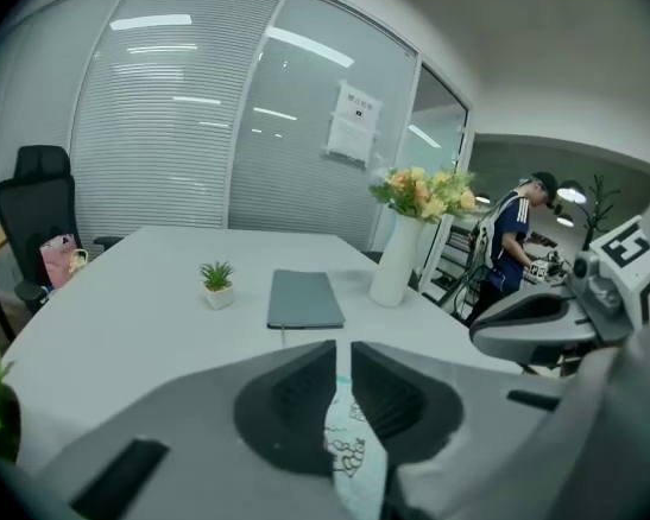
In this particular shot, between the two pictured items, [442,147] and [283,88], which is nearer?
[283,88]

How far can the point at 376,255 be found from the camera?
127.0 cm

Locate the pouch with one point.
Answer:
(353, 455)

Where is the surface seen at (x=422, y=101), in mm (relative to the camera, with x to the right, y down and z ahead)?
(899, -1531, 1203)

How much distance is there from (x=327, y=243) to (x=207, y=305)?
2.041ft

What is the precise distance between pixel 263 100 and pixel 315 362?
1.194m

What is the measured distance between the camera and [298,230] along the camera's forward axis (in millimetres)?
1188

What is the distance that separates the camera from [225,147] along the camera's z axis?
0.803 m

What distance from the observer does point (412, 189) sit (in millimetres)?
321

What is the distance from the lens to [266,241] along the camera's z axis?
28.70 inches

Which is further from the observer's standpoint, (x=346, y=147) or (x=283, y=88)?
(x=346, y=147)

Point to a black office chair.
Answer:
(38, 204)

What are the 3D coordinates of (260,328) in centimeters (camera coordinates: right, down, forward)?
(-11.6, 12.2, 30.7)

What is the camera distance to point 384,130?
3.566 ft

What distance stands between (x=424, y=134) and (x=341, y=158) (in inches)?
42.83

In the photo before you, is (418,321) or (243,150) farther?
(243,150)

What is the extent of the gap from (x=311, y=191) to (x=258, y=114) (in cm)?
55.5

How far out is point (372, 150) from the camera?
1.129 m

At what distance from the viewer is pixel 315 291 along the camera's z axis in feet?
1.425
